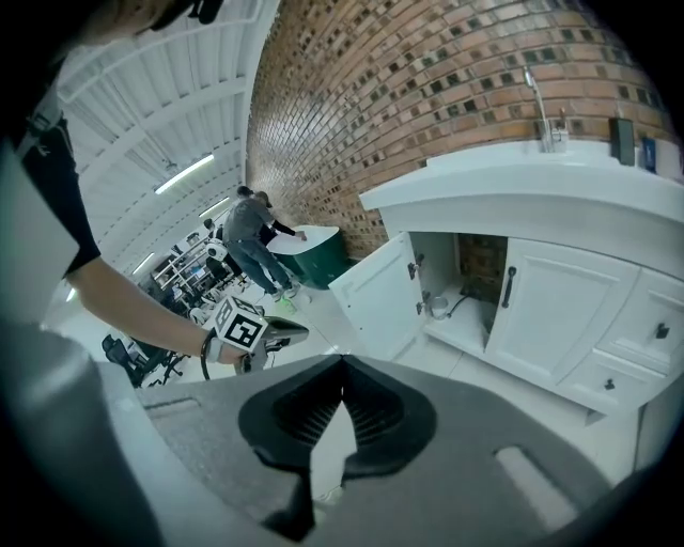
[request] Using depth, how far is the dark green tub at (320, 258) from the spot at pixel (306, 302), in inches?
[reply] 21.0 inches
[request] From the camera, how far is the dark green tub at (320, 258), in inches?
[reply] 59.7 inches
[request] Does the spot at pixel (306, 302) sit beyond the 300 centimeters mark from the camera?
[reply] nope
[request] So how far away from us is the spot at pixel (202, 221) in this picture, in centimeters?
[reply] 478.1 centimeters
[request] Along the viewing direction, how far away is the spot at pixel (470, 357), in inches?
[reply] 24.0 inches
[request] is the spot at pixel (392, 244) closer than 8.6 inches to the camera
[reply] nope
